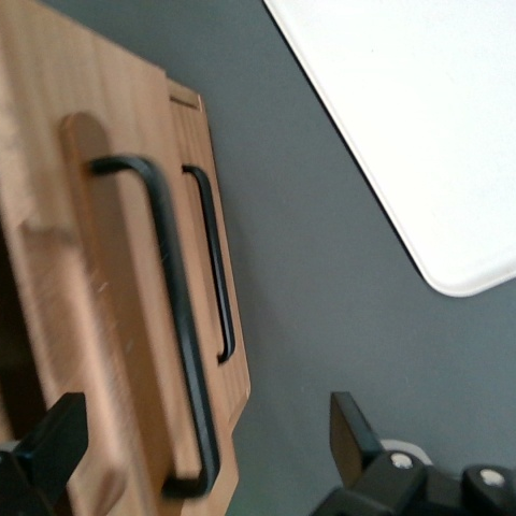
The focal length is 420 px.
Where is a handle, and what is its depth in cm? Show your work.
Location: (189, 169)
Endpoints: (194, 166), (230, 357)
Span in pixels = sqrt((230 - 194)^2 + (357 - 166)^2) = 194 px
Physical span: about 17.0 cm
Depth = focal length * physical span / span in pixels = 420 * 17.0 / 194 = 36.8 cm
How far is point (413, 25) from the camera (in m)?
0.374
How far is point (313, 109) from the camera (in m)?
0.414
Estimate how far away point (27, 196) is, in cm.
16.1
